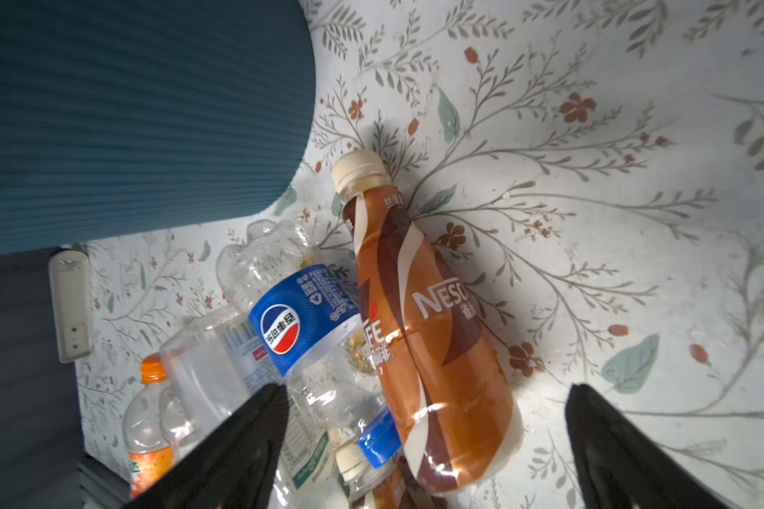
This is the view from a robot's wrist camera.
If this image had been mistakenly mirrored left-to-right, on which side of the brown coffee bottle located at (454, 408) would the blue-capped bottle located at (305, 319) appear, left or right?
Right
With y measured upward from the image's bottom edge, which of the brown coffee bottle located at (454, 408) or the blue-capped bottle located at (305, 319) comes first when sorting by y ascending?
The brown coffee bottle
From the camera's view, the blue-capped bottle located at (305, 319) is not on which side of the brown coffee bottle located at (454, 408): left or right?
Right
